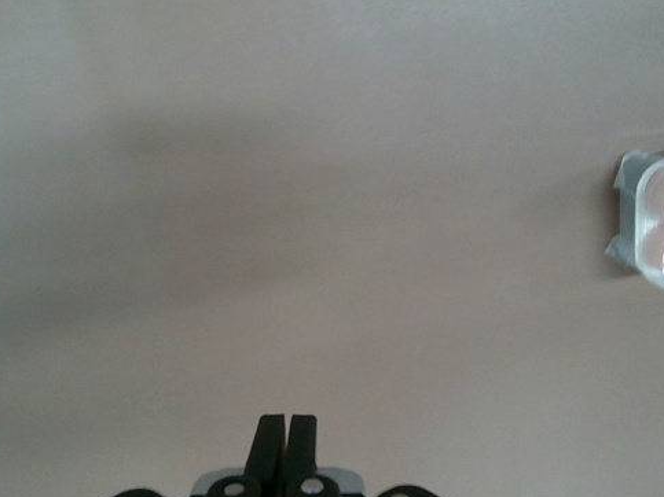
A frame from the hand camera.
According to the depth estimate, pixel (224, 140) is 40cm from the camera.
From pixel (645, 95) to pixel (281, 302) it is 34cm.
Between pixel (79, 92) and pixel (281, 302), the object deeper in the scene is pixel (281, 302).
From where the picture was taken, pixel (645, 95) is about 42cm away.
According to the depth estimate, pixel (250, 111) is 40cm from the camera.
